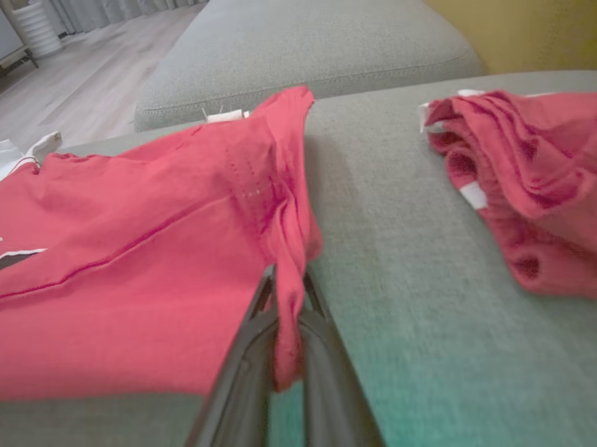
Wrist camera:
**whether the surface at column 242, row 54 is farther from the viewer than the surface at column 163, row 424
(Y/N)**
Y

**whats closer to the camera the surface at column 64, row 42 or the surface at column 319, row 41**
surface at column 319, row 41

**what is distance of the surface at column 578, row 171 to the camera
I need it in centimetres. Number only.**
10.7

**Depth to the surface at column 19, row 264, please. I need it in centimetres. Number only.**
15.3

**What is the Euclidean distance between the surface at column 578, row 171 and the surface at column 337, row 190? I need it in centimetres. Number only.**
11.1

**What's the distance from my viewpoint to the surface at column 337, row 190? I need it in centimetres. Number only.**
19.2

